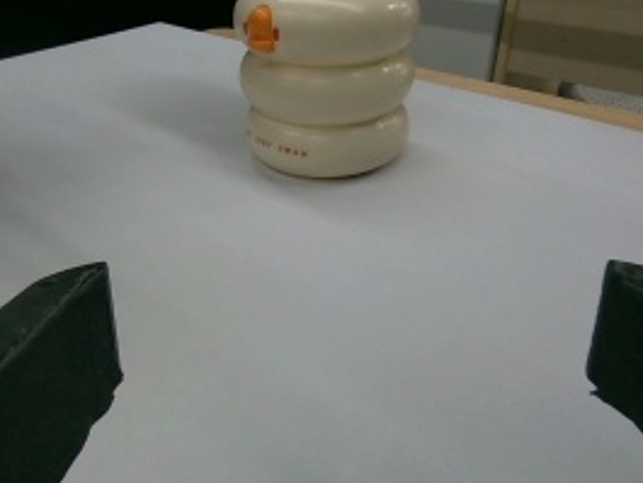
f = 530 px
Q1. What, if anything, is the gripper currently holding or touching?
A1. Nothing

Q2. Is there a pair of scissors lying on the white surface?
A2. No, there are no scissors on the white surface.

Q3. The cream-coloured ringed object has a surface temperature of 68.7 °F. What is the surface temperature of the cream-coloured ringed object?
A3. The surface temperature of the cream-coloured ringed object is 68.7 °F.

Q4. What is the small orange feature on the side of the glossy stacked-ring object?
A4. A beak-like protrusion

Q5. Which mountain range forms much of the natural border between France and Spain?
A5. The Pyrenees form much of the natural border between France and Spain.

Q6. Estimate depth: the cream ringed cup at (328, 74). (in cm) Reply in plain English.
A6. The estimated depth of the cream ringed cup at (328, 74) from the camera is 27.6 cm.

